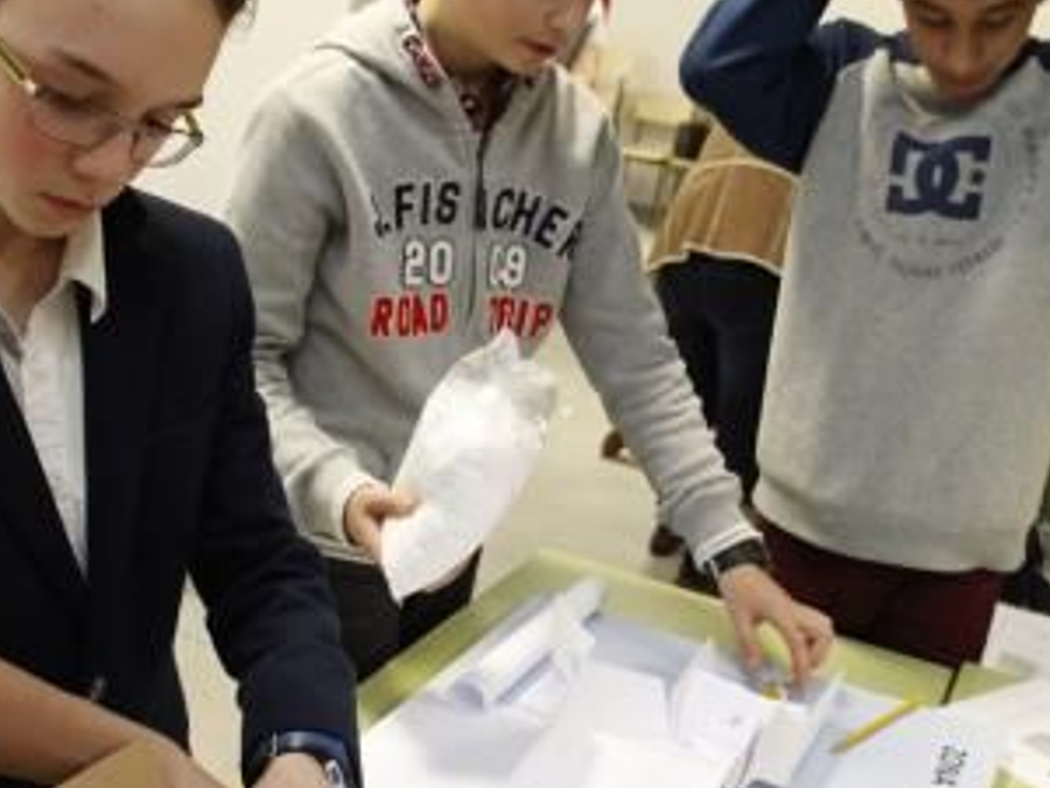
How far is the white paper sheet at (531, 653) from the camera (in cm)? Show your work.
Edge pixels: (442, 697), (601, 587)
Actual span across the line of sight ≈ 17.0 cm
Span in the image = sqrt((601 - 442)^2 + (697 - 587)^2) = 193 px
Focal length ≈ 1350 px
Depth = focal length * actual span / span in the image = 1350 * 17.0 / 193 = 118.9 cm
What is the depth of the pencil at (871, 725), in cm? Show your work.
Edge pixels: (832, 752), (917, 703)
Actual span across the line of sight ≈ 8.7 cm
Span in the image = sqrt((917 - 832)^2 + (752 - 703)^2) = 98 px
Depth = focal length * actual span / span in the image = 1350 * 8.7 / 98 = 119.8 cm
